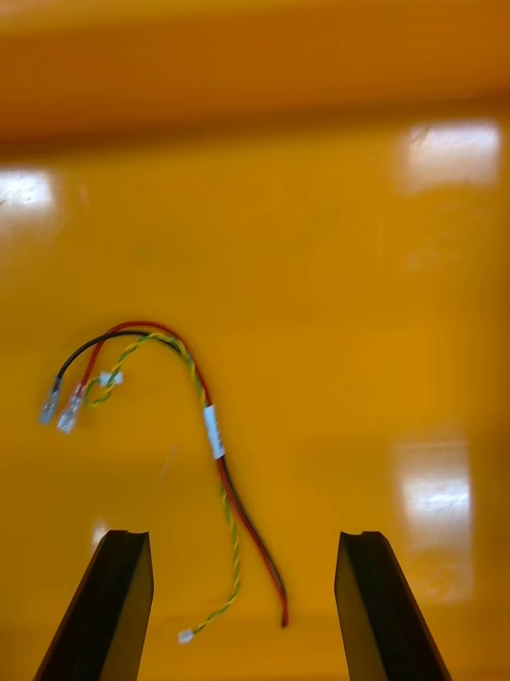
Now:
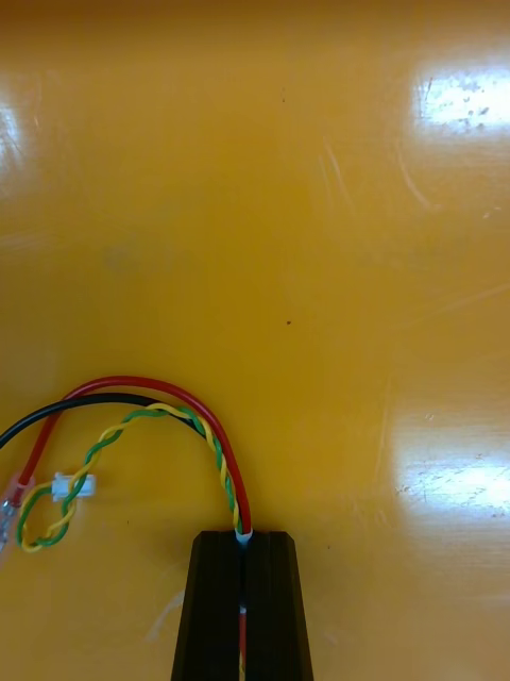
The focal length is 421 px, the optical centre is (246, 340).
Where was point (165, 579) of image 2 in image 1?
[163, 448]
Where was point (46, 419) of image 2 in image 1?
[95, 346]
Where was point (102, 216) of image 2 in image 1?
[126, 237]
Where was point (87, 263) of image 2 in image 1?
[119, 261]
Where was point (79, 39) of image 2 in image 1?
[115, 156]
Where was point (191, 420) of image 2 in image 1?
[172, 343]
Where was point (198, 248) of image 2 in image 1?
[174, 251]
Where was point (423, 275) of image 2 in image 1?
[290, 261]
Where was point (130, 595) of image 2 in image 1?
[142, 460]
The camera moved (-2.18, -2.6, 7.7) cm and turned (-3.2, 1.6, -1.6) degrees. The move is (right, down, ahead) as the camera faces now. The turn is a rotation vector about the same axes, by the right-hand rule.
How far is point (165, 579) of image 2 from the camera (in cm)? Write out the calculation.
In image 1: (163, 448)
Lens distortion: small
Without the rotation = (163, 448) rotated by (3.2, -1.6, 1.6) degrees = (149, 421)
Parallax in y = 421 - 579 = -158 px
Pixels from centre = 421 - 340 = 81 px
Depth = (focal length × move down - pixels from centre × move ahead) / parallax = (421 × (-2.6) - 81 × 7.7) / (-158) = (-1094.6 - 623.7) / (-158) = -1718.3 / (-158) = 10.9 cm
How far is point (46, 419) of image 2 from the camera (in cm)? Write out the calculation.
In image 1: (95, 346)
Lens distortion: small
Without the rotation = (95, 346) rotated by (3.2, -1.6, 1.6) degrees = (82, 318)
Parallax in y = 318 - 419 = -101 px
Pixels from centre = 318 - 340 = -22 px
Depth = (focal length × move down - pixels from centre × move ahead) / parallax = (421 × (-2.6) - (-22) × 7.7) / (-101) = (-1094.6 - (-169.4)) / (-101) = -925.2 / (-101) = 9.2 cm
